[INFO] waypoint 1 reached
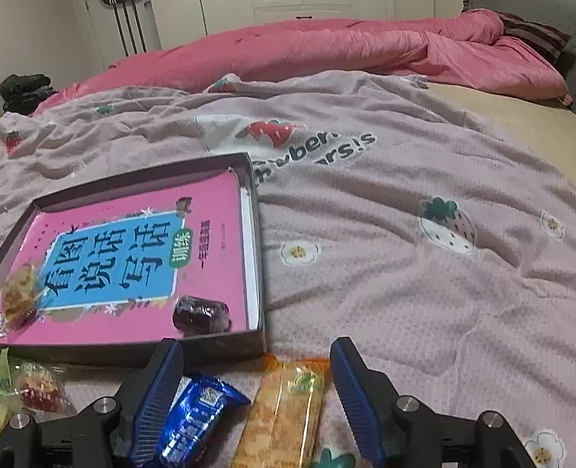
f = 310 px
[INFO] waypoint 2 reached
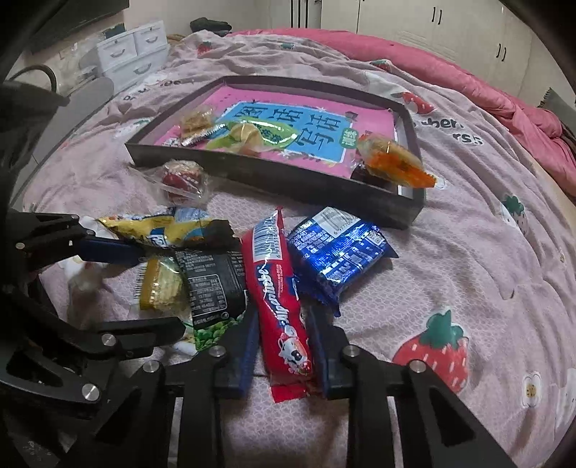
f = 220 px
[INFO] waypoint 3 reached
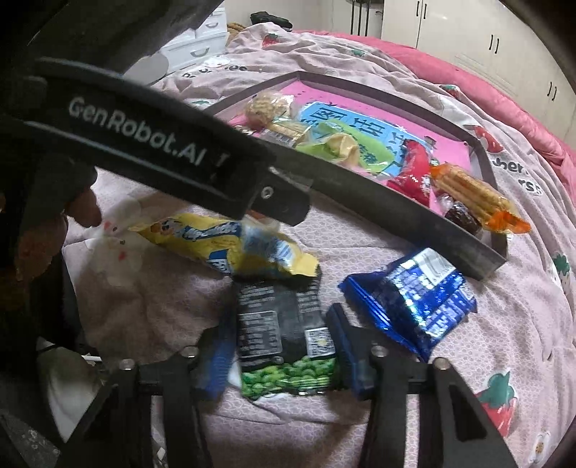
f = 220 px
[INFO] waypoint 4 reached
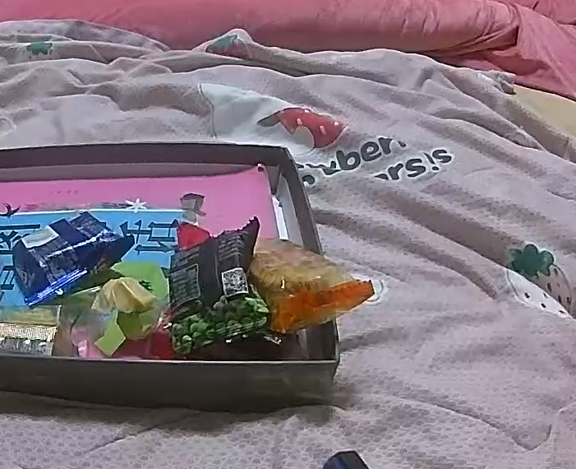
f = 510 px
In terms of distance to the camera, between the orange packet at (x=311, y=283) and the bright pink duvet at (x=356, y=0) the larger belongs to the bright pink duvet.
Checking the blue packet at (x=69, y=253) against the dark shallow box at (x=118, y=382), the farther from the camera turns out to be the blue packet.
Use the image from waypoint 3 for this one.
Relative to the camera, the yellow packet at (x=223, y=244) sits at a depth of 12 centimeters.
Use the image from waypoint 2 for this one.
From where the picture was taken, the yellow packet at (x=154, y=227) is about 13 centimeters away.
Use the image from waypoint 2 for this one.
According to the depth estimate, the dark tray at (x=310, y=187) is 16 centimeters from the camera.
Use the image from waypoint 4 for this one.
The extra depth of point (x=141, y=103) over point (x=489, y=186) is 10 centimeters.
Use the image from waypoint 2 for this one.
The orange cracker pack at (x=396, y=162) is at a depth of 12 centimeters.
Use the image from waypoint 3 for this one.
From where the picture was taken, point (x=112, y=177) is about 18 centimeters away.
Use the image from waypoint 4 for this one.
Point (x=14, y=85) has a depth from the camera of 51 centimeters.
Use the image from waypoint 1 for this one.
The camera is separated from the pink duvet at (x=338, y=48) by 67 centimeters.
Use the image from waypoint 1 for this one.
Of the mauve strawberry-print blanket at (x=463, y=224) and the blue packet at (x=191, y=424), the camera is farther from the mauve strawberry-print blanket.
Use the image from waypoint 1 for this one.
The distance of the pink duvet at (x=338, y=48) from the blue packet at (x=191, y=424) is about 81 centimeters.
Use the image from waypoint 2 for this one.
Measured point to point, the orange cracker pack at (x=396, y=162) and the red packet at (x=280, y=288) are 11 centimeters apart.
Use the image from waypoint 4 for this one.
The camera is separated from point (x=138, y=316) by 23 centimeters.
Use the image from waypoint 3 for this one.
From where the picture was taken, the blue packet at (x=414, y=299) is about 10 centimeters away.
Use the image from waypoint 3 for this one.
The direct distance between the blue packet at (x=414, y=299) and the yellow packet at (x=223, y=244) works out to 10 centimeters.
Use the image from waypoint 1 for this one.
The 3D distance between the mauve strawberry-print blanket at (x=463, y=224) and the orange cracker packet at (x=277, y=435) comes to 24 centimeters.
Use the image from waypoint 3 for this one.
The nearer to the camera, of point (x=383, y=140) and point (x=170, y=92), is point (x=383, y=140).
